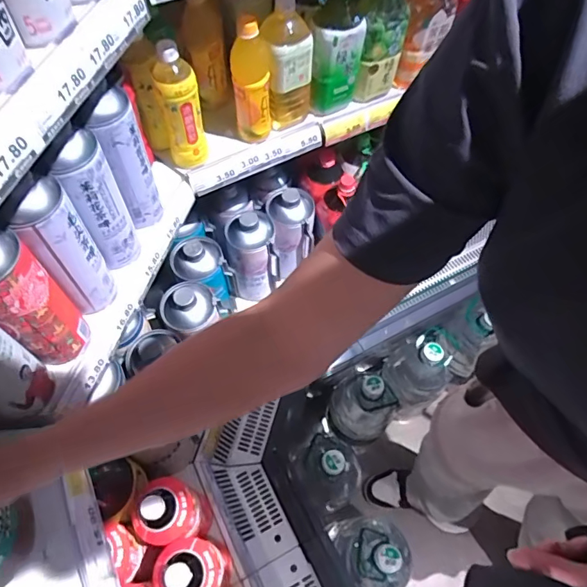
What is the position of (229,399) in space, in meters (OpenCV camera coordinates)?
(-0.052, 0.084, 0.357)

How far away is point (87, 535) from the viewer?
0.509 meters

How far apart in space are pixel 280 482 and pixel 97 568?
1.955 ft

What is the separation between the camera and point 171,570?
1.970 ft

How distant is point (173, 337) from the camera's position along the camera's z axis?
2.740 feet

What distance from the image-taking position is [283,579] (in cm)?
92.9

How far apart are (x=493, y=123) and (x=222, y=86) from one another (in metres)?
0.728

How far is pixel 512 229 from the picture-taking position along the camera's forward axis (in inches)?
10.33

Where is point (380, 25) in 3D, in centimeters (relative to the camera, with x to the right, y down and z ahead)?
(14.4, -44.7, 75.3)

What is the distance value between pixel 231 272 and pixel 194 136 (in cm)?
30.8

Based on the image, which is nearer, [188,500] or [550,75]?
[550,75]

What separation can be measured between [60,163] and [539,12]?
1.573 ft

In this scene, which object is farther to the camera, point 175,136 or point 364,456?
point 364,456

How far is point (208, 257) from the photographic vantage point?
0.903 m

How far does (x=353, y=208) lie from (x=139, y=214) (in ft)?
1.613

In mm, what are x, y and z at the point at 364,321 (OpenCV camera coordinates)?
(52, 21, 337)

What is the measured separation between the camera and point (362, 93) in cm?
85.4

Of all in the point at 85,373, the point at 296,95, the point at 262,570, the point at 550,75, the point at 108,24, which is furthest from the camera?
the point at 262,570

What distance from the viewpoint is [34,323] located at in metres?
0.506

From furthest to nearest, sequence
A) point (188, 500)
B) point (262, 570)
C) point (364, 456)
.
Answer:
1. point (364, 456)
2. point (262, 570)
3. point (188, 500)

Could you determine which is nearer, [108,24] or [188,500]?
[108,24]

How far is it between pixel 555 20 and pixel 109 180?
51.4 centimetres

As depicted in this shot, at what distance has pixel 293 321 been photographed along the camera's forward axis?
1.100 ft
